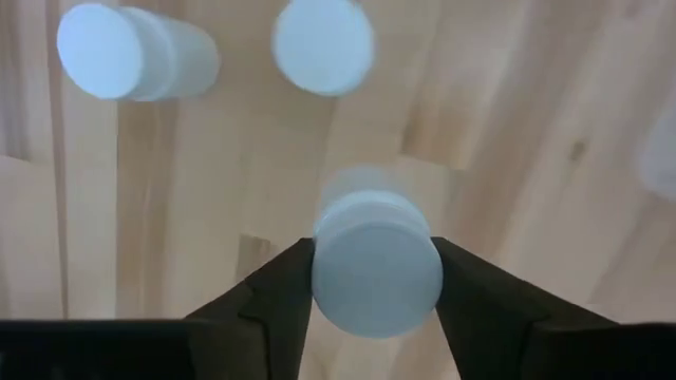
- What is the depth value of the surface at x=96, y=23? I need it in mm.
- approximately 132 mm
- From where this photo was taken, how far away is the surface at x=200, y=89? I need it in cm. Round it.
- approximately 19 cm
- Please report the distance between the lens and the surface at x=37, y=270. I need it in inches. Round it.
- approximately 10 in
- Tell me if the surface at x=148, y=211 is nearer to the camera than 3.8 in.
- no
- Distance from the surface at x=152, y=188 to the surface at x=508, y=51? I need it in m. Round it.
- approximately 0.24 m
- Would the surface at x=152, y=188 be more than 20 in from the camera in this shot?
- no
